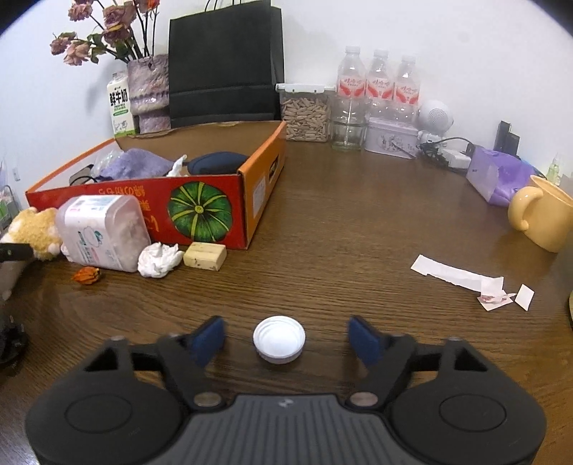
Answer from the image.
Need depth of the spot at column 269, row 178 from the camera. Tell me briefly. Answer: In this image, the depth of the spot at column 269, row 178 is roughly 11.2 in.
Need depth of the spot at column 264, row 304 from the camera. Tell me briefly. Answer: In this image, the depth of the spot at column 264, row 304 is roughly 7.3 in.
Need depth of the spot at column 378, row 171 from the camera. Tell me briefly. Answer: In this image, the depth of the spot at column 378, row 171 is roughly 15.7 in.
